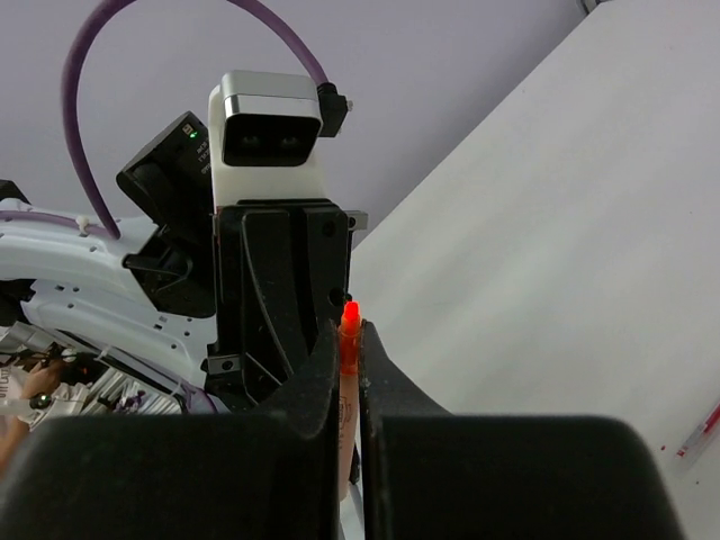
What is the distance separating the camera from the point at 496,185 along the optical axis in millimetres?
585

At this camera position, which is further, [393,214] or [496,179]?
[393,214]

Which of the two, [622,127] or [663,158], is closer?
[663,158]

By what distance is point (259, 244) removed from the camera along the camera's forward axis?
0.648 feet

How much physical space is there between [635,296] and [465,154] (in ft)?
1.32

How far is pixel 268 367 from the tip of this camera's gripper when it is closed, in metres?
0.08

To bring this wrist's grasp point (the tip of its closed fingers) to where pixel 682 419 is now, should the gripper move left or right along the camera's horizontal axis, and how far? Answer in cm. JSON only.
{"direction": "right", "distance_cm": 21.0}

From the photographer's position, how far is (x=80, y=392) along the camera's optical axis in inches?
50.76

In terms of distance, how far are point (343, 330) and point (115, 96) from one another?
2.170 feet

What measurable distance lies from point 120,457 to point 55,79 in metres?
0.75

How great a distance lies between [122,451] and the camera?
3.3 centimetres

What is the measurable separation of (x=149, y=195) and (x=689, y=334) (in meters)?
0.37

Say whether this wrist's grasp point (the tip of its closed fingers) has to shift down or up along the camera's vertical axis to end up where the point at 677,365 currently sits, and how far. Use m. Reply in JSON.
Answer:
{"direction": "down", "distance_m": 0.044}

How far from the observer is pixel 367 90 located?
72.0 cm

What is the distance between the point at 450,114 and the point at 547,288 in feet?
1.51

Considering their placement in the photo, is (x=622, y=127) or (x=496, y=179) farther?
(x=496, y=179)

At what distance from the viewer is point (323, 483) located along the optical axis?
0.174 ft

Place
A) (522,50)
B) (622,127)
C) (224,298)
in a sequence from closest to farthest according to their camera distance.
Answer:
(224,298) → (622,127) → (522,50)

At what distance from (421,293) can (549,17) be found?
0.56m

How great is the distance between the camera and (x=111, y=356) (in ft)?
2.42

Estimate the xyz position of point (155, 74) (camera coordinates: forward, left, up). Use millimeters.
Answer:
(630, 292, 283)

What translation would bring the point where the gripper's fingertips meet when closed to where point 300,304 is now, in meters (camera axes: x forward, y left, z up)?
(0.058, 0.025, 0.005)

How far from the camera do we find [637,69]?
53.7 centimetres

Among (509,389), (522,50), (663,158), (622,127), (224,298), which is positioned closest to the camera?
(224,298)

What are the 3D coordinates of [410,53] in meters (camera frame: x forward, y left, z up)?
(0.715, -0.085, 0.355)

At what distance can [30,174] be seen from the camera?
638 mm

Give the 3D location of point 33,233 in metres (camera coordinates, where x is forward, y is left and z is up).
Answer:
(0.359, 0.268, 0.031)
